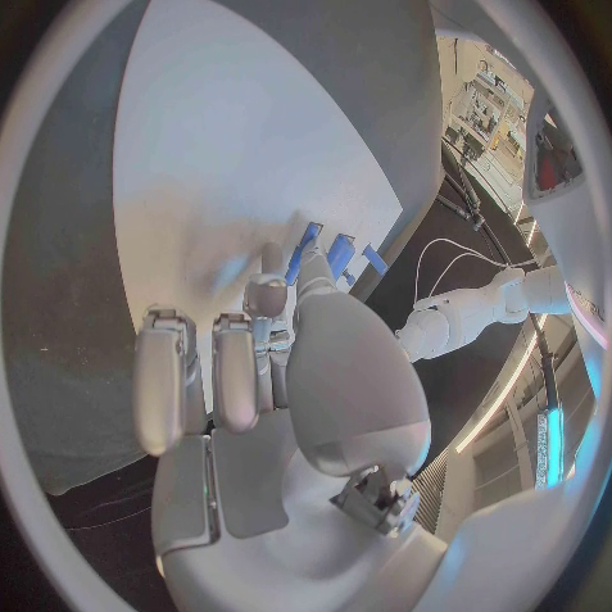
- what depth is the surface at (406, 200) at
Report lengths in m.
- 0.285 m.
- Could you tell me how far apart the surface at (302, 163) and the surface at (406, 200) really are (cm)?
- 28.9 cm.
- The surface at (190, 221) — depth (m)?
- 0.072 m.
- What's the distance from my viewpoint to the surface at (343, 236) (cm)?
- 15.5 cm.
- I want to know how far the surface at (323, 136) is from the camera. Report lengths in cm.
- 9.1 cm.
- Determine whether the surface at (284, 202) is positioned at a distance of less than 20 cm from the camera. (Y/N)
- Y.
